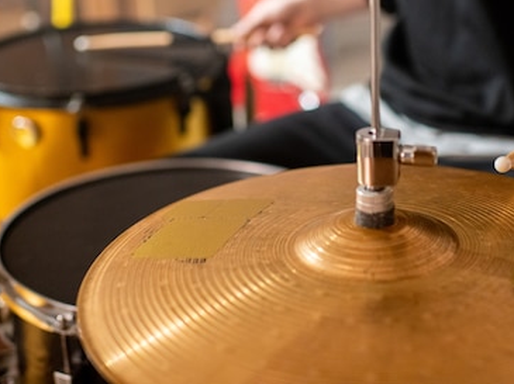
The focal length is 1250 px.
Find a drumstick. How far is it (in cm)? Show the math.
Pixel: (142, 40)
Edge pixels: (73, 42), (235, 37)
Size in pixels = sqrt((235 - 73)**2 + (42 - 37)**2) = 162 px
Real size ~ 25.1 cm
Distance from the camera = focal length * real size / size in pixels = 1250 * 25.1 / 162 = 193.7 cm
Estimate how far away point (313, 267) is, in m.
1.155
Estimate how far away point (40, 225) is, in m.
1.470
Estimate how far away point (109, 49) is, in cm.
191.4
